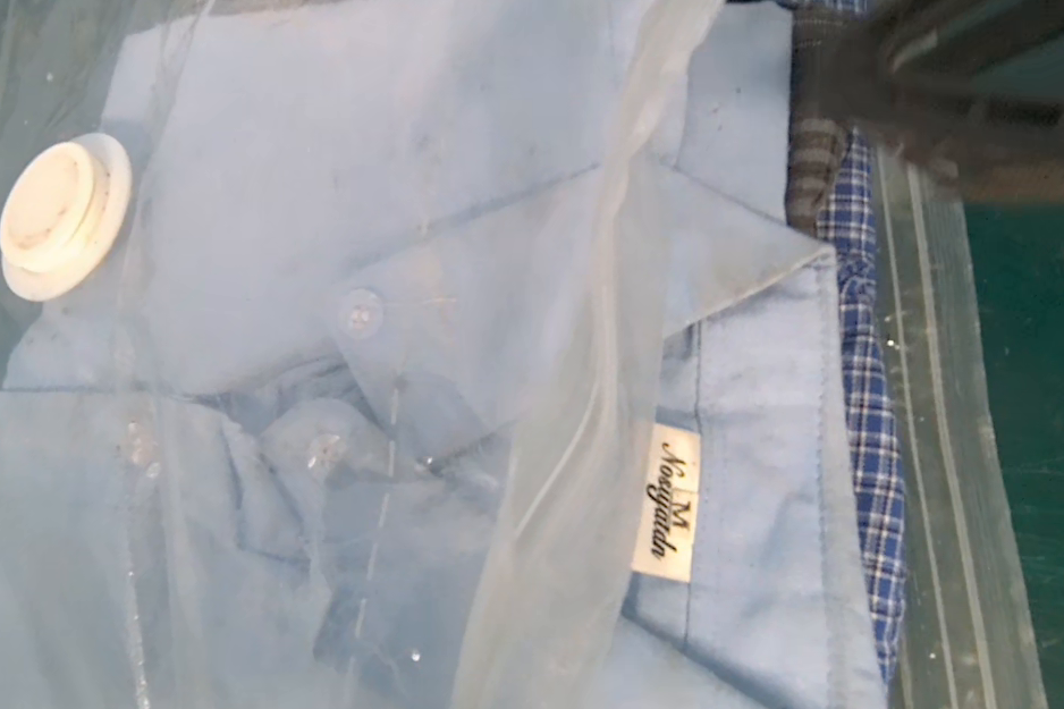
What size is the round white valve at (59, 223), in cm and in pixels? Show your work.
Real size ≈ 5.3 cm
Opposite edges: (23, 297), (104, 134)
Size in the image = √((104 − 23)² + (297 − 134)²) = 182 px
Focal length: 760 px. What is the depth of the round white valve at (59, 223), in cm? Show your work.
Distance from the camera = focal length × real size ÷ size in the image = 760 × 5.3 ÷ 182 = 22.1 cm
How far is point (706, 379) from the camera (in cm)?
18.2
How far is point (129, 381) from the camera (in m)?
0.211
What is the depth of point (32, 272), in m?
0.232
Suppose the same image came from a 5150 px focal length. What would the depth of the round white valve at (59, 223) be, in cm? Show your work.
Distance from the camera = focal length × real size ÷ size in the image = 5150 × 5.3 ÷ 182 = 150.0 cm
